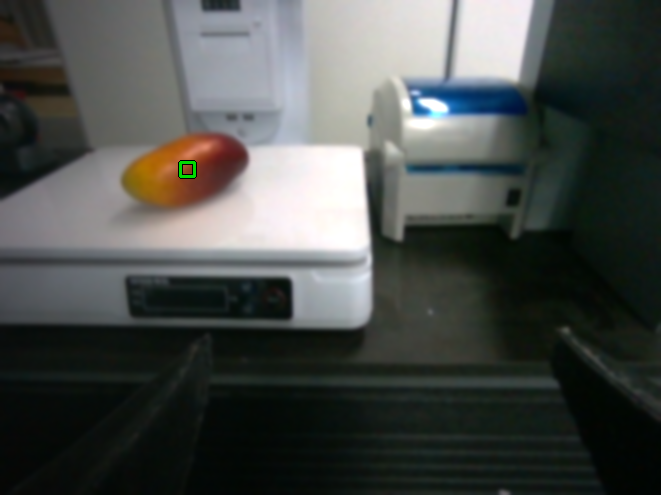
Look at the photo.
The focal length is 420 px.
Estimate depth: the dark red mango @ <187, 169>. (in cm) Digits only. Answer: 35.8
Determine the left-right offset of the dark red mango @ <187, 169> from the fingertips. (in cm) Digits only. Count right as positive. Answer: -14.2
